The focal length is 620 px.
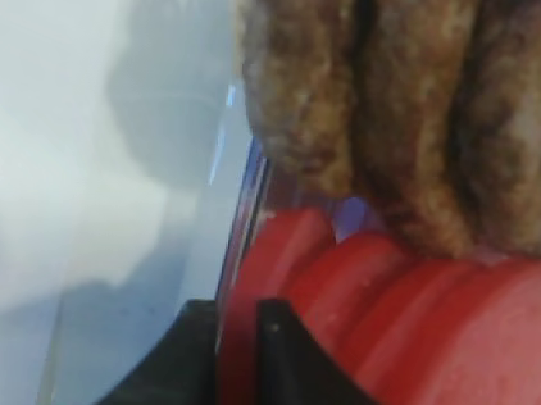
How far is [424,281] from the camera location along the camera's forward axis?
141 mm

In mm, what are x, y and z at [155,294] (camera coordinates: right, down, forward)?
(-33, 26, 177)

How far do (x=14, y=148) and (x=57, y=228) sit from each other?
24mm

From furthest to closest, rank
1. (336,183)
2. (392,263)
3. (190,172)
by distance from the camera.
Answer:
(190,172)
(392,263)
(336,183)

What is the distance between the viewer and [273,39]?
10.2cm

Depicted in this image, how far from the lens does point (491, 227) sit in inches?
5.42

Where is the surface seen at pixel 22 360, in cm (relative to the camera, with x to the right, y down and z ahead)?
(-7.1, 4.5, 17.5)

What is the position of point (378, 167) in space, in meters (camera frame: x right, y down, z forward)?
(0.021, -0.007, 0.121)

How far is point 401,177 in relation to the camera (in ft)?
0.397

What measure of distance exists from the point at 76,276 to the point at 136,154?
0.126 feet

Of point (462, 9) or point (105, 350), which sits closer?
point (462, 9)

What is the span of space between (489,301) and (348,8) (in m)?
0.073

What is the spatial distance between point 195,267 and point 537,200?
9.1 centimetres

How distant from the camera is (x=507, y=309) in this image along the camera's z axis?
14.7 cm

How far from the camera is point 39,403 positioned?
0.177m

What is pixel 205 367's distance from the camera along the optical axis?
0.092 meters

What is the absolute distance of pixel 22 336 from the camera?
174 millimetres

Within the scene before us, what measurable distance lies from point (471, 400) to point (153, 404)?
0.098 meters

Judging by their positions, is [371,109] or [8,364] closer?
[371,109]

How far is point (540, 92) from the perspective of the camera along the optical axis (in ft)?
0.383

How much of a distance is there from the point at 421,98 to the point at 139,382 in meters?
0.068

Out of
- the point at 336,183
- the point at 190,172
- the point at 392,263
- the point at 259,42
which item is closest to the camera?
the point at 259,42

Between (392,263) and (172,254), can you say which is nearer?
(392,263)
